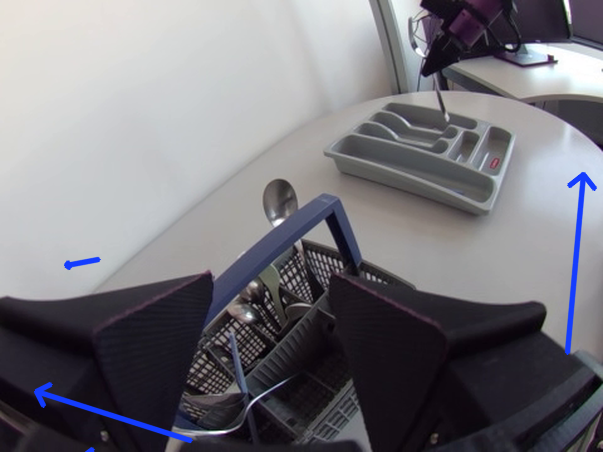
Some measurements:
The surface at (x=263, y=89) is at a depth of 753 millimeters.
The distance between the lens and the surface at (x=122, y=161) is 542 millimeters.
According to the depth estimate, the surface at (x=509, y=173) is 445 millimeters from the camera.
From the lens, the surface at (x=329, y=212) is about 214 millimeters away.
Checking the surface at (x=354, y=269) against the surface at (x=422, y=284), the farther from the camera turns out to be the surface at (x=422, y=284).
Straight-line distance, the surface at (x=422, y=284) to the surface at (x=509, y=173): 311 millimeters.
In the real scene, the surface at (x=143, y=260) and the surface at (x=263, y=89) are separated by 570 millimeters, point to point.
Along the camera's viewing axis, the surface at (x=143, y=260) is 585 millimeters out.
